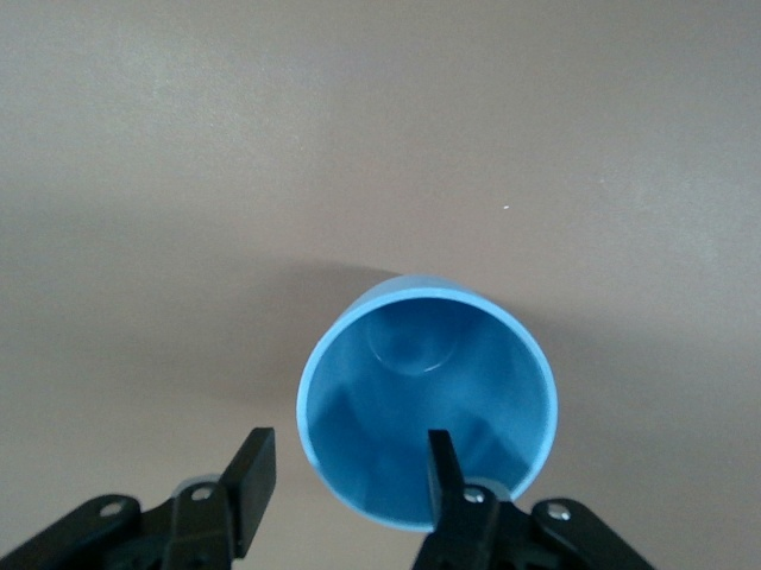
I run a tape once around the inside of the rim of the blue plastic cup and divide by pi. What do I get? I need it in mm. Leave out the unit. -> 74
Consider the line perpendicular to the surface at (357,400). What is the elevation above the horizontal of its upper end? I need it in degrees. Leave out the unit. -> 4
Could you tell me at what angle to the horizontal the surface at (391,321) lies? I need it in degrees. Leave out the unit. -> 3
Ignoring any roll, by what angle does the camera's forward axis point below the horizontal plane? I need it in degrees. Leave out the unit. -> 80
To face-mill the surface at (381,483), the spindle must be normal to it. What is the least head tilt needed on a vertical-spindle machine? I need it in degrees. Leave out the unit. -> 89
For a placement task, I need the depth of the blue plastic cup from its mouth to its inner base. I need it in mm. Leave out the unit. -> 106
